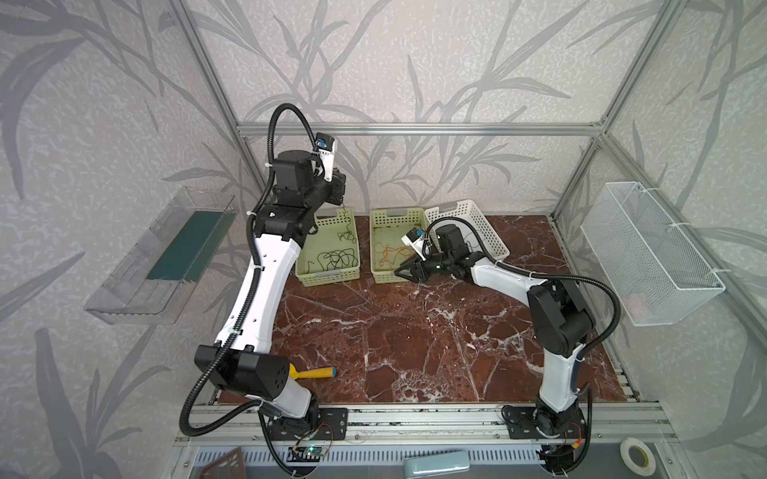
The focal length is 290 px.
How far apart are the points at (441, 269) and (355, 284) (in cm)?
35.6
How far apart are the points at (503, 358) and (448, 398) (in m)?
0.202
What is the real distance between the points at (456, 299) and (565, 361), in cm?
45.9
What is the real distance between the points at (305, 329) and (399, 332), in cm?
29.7
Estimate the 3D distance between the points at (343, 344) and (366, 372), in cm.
11.0
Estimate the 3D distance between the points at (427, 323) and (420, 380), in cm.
17.1
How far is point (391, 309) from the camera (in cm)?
96.4
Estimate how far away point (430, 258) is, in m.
0.823
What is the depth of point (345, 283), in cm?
102.3
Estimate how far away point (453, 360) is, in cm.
86.0
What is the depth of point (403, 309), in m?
0.962
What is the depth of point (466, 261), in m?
0.721
